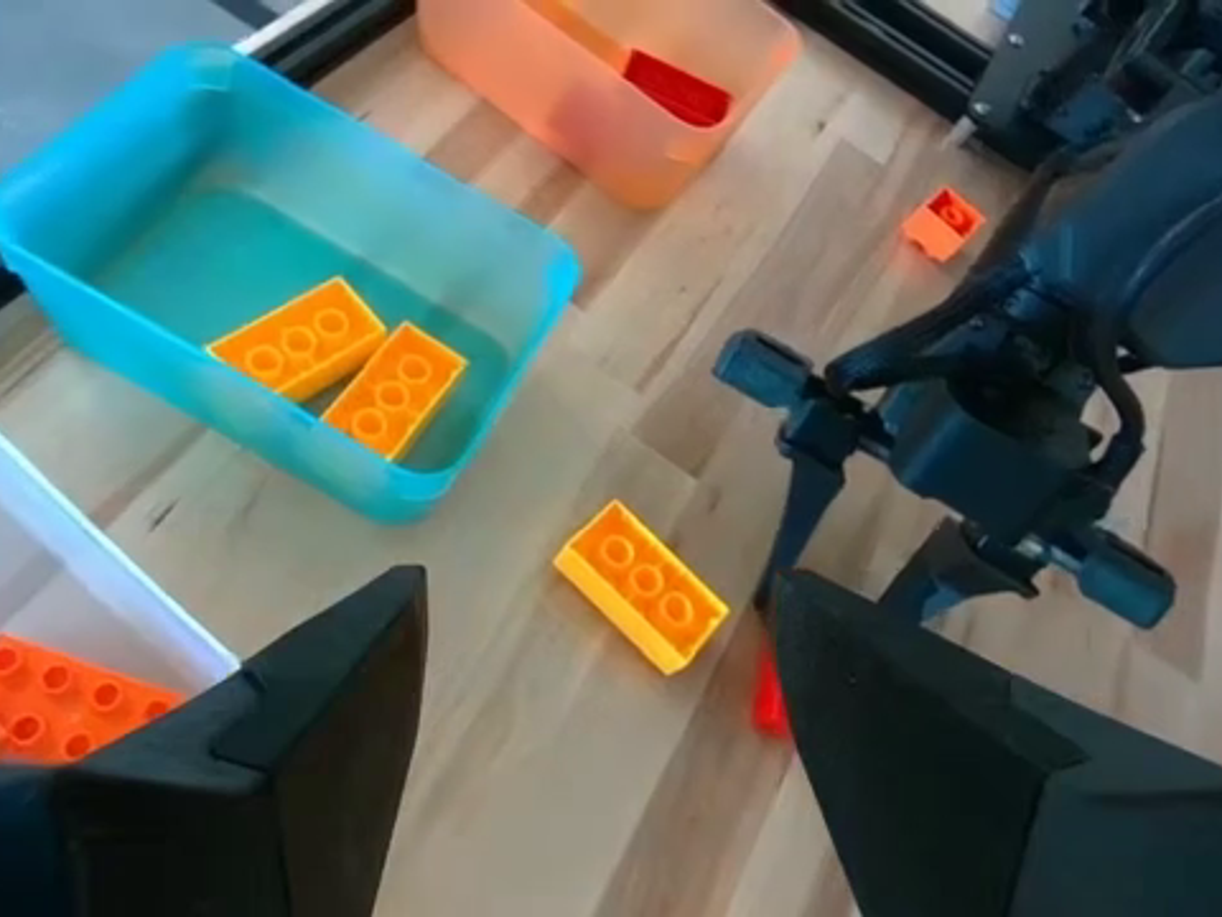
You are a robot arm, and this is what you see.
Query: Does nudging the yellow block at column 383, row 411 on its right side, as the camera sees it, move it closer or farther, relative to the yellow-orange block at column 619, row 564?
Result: Farther
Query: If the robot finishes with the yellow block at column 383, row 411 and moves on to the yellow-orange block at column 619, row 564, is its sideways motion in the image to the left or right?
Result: Right
